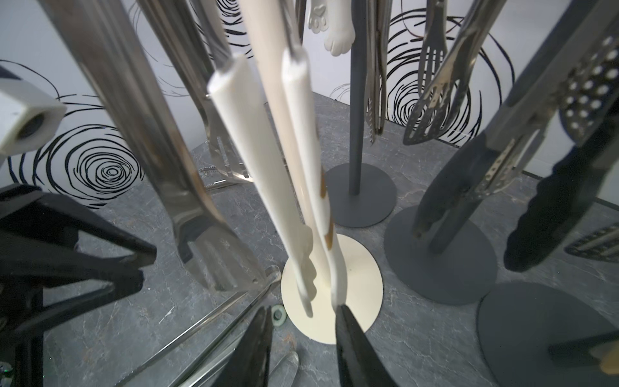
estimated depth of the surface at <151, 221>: 16.9 in.
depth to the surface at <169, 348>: 11.2 in.
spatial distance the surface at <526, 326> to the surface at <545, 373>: 1.5 in.
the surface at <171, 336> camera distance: 11.6 in.
